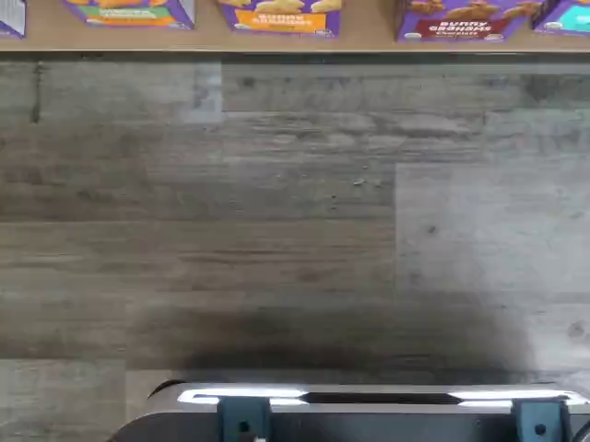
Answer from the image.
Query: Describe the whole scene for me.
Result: The camera looks down at a greyish-brown floor with a wood plank pattern. Along the top, a row of mostly purple snack boxes sits on a tan shelf, and part of a dark device with blue-grey parts shows at the bottom.
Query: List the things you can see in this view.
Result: I can see several printed boxes, a tan shelf edge, a wood-look floor and part of the gripper.
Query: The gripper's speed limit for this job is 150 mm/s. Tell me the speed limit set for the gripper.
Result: The gripper's speed limit is 150 mm/s.
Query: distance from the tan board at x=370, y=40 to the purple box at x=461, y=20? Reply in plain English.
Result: It comes to 12.6 centimeters.
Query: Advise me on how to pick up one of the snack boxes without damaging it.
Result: Grip it gently by its sides, since thin cardboard packaging can crush easily.
